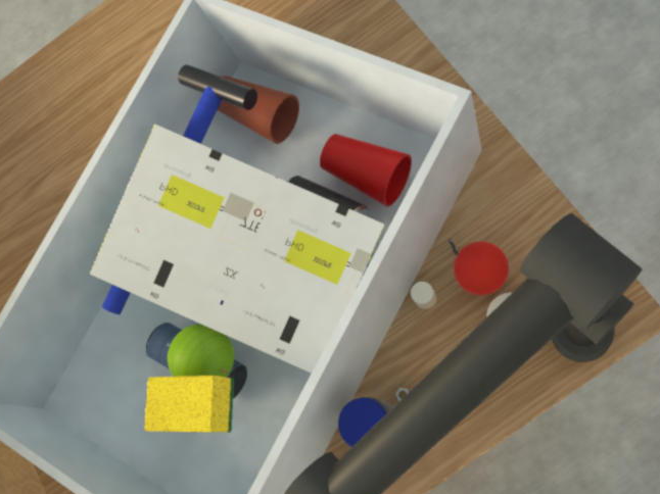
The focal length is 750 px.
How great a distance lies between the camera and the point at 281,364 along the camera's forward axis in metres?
0.984

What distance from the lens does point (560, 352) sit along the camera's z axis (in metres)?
0.890

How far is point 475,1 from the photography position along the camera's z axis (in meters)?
1.807

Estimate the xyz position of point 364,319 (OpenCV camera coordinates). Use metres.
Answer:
(0.039, 0.083, 0.848)

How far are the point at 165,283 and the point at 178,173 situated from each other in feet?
0.432

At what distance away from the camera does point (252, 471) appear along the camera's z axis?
955 mm

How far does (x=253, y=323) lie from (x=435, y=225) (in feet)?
0.856

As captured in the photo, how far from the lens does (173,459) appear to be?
987 millimetres

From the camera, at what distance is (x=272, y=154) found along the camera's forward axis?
1.072m

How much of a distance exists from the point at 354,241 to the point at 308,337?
0.125 m

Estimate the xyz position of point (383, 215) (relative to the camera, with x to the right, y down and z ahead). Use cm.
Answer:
(7.2, -4.2, 100.3)

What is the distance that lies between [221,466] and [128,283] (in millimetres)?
273

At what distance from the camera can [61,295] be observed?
0.990 metres

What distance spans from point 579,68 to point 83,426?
1.294 metres

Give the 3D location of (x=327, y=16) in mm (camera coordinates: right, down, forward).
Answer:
(-4, -341, 1113)

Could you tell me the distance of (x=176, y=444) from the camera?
0.992 m

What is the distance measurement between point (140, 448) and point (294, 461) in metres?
0.269

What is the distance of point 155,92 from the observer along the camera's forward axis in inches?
38.80
